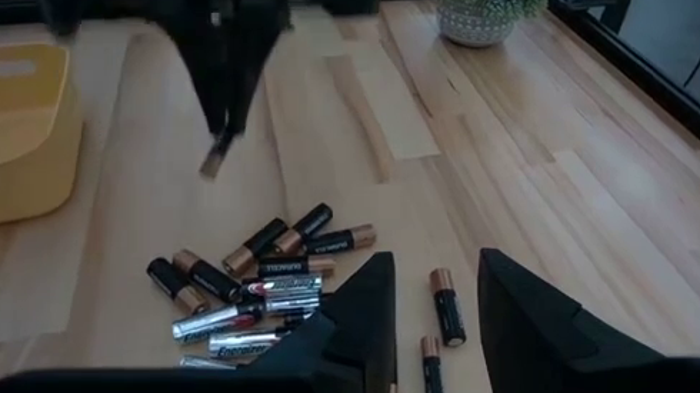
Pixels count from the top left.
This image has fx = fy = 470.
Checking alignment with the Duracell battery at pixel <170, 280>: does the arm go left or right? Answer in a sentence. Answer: Relative to my fingers, the Duracell battery at pixel <170, 280> is on my left.
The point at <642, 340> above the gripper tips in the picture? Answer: No.
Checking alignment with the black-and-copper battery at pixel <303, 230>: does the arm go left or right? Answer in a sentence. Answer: Relative to my fingers, the black-and-copper battery at pixel <303, 230> is on my left.
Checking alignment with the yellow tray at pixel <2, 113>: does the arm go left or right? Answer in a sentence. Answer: Relative to my fingers, the yellow tray at pixel <2, 113> is on my left.
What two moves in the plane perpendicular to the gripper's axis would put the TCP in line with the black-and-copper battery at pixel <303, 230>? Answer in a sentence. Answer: The alignment correction needed for the black-and-copper battery at pixel <303, 230> in the gripper's own frame is 6.5 centimeters to the left and 8.1 centimeters down.
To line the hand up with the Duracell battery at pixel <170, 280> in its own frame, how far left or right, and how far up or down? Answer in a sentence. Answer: To center the Duracell battery at pixel <170, 280> on the tool axis, the gripper moves 14.0 centimeters to the left and 9.4 centimeters down.
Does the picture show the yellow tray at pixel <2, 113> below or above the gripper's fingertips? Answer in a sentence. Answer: The yellow tray at pixel <2, 113> appears above the gripper's fingertips in the picture.
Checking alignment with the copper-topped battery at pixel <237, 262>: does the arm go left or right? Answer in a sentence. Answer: Relative to my fingers, the copper-topped battery at pixel <237, 262> is on my left.
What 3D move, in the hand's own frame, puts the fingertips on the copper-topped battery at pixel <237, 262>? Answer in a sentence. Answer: The hand-frame displacement from the fingertips to the copper-topped battery at pixel <237, 262> is 10.4 centimeters to the left, 9.1 centimeters down and 16.8 centimeters forward.
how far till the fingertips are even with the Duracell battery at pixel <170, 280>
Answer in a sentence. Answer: The approach depth from the fingertips to the Duracell battery at pixel <170, 280> is about 15.0 centimeters.
